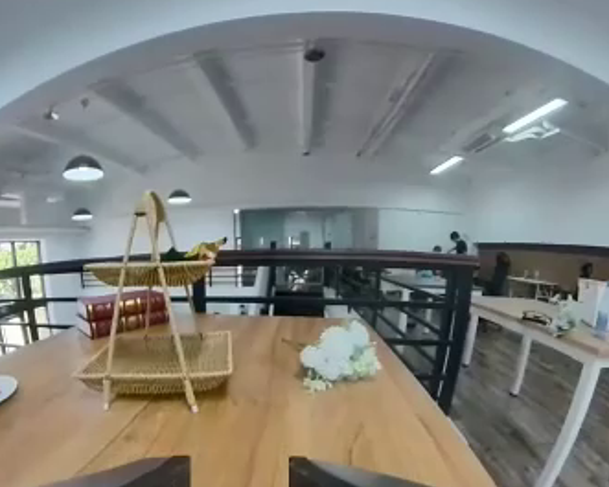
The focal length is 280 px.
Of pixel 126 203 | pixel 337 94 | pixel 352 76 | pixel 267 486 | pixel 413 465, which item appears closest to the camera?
pixel 267 486

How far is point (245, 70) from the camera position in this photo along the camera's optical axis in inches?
161.36

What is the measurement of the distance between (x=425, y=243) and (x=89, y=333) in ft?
23.319

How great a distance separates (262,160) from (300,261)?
6.092m

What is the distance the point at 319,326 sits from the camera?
87.7 cm

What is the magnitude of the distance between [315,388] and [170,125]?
240.88 inches

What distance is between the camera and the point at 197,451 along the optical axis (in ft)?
0.813

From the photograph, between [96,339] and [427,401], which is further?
[96,339]

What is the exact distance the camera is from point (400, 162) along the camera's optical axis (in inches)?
272.95

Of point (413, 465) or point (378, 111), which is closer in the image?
point (413, 465)

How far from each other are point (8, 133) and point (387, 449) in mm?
6274

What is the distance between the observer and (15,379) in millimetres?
304

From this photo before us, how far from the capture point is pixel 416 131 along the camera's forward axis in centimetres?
558.1

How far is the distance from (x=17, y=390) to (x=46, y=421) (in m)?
0.166

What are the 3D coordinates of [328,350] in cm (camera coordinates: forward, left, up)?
(46.9, -4.7, -18.2)

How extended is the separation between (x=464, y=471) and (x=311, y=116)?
5662 mm

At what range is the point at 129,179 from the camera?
20.541 feet

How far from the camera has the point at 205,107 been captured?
4.869m

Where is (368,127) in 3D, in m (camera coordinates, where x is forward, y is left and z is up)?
(5.861, -1.328, 2.345)

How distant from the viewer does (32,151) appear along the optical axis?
4.037m

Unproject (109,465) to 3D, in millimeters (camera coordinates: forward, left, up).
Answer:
(190, 208, -238)

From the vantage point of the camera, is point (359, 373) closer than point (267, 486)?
No

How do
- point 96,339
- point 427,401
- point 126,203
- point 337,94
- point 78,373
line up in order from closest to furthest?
point 78,373 → point 427,401 → point 96,339 → point 337,94 → point 126,203
